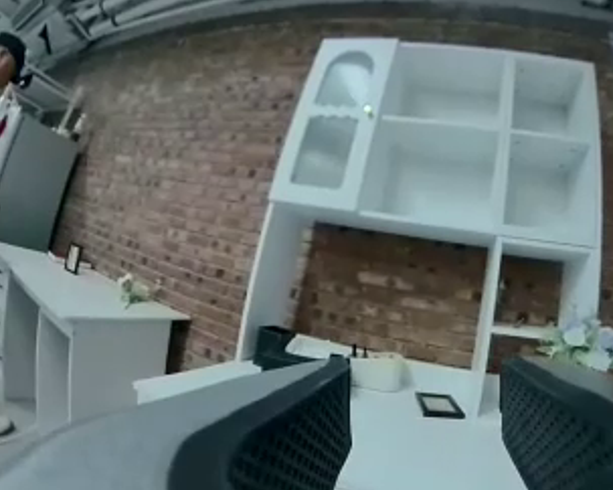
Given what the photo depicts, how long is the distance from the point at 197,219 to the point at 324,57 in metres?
0.955

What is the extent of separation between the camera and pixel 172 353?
1.478 meters

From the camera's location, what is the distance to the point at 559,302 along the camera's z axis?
0.791 metres

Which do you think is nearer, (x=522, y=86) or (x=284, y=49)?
(x=522, y=86)

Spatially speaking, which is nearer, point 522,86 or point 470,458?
point 470,458

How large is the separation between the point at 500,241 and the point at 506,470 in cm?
53.3

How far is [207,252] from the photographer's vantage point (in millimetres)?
1476

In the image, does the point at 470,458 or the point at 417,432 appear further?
the point at 417,432

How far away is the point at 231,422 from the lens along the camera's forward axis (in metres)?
0.063

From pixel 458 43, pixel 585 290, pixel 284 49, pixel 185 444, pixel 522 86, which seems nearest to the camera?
pixel 185 444

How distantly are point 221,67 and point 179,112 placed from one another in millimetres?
357

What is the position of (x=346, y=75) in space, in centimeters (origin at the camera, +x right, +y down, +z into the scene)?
(10.8, -56.7, 94.2)

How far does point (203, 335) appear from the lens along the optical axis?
1415 millimetres

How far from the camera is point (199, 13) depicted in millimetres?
1918

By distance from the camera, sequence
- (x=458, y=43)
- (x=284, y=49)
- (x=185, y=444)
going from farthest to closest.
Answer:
(x=284, y=49)
(x=458, y=43)
(x=185, y=444)

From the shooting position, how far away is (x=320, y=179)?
36.08 inches

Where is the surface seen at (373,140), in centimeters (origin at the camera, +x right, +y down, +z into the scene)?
(18.8, -31.2, 86.8)

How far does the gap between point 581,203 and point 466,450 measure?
2.429 feet

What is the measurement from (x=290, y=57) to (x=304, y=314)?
1.277 metres

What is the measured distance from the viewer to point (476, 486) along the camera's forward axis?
39.9 centimetres

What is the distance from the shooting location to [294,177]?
0.957 meters

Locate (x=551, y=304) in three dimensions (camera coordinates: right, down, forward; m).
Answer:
(0.800, 0.233, 0.808)

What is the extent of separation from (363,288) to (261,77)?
3.962 feet
